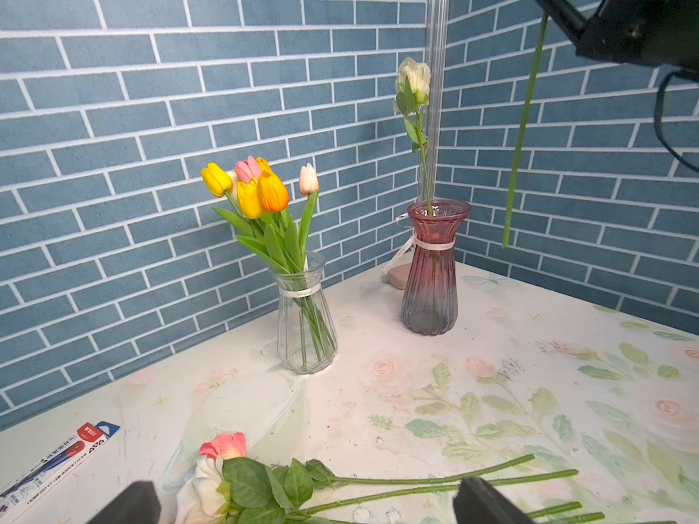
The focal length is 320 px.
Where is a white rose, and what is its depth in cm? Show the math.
Position in the image: (200, 500)
Edge pixels: (176, 496), (224, 496)
Apparent size = 224 - 176 = 48 px
Physical size ≈ 5.0 cm
Distance from the camera = focal length · physical size / apparent size = 320 · 5.0 / 48 = 33.3 cm
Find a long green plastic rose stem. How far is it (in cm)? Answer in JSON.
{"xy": [540, 40], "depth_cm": 35.3}
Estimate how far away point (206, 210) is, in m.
0.613
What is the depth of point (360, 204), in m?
0.826
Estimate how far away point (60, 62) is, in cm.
43.2
